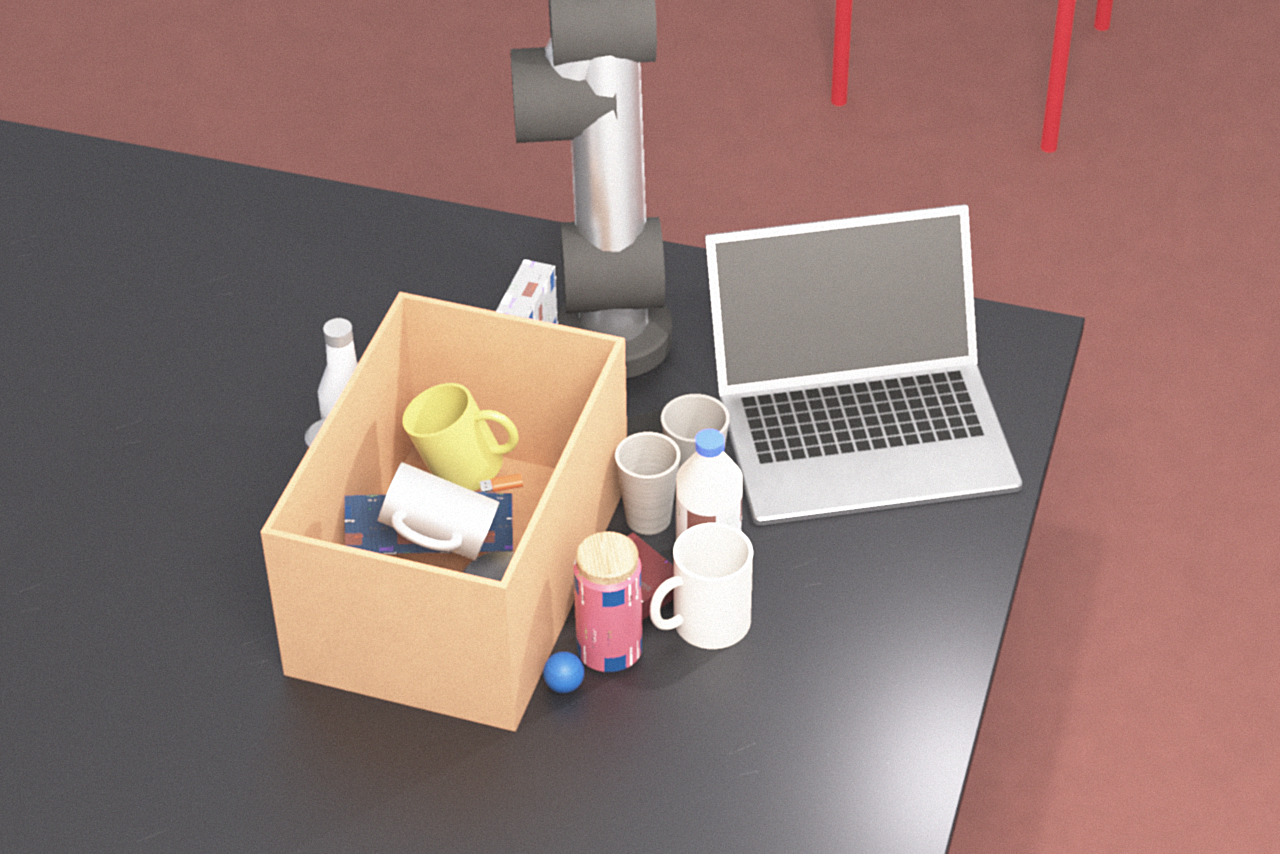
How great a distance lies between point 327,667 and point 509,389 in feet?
1.277

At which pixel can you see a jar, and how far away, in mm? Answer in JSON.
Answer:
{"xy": [608, 602], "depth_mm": 2668}

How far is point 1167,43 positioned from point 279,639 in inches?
100.76

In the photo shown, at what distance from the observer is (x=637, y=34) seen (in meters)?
2.866

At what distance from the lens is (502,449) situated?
2.810m

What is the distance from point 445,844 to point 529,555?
0.984 ft

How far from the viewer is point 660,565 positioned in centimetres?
282.1

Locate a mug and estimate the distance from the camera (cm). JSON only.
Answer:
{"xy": [709, 586], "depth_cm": 270.5}

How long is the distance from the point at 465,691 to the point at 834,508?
493 mm

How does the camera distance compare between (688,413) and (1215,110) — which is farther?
(1215,110)

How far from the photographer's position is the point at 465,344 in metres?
2.872

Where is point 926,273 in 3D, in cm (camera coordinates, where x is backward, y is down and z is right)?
(-303.6, -17.9, 33.5)

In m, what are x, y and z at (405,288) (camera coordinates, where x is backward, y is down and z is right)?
(-3.197, -0.170, -0.289)

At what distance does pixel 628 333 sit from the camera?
3.065 m

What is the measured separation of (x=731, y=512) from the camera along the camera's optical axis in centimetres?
276.7

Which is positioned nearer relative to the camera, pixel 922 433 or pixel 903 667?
pixel 903 667

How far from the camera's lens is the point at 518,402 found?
2910 mm

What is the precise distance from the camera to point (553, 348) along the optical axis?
2.834 m

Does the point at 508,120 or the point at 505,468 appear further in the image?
the point at 508,120
